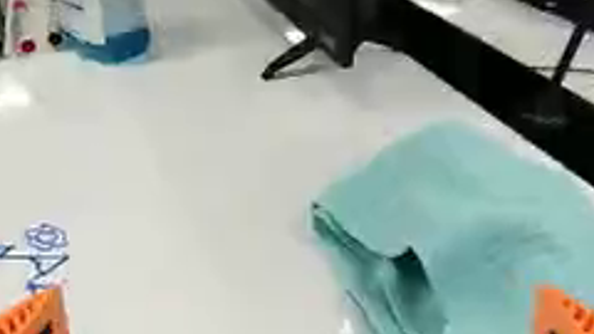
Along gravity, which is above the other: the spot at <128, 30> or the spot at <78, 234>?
spot at <128, 30>

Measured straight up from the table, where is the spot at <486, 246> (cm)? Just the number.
6.1

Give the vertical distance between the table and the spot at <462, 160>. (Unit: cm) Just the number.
5.2

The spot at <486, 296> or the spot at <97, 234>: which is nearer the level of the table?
spot at <97, 234>

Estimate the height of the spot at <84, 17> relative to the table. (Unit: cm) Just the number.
4.5

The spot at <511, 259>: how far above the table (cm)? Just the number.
6.0

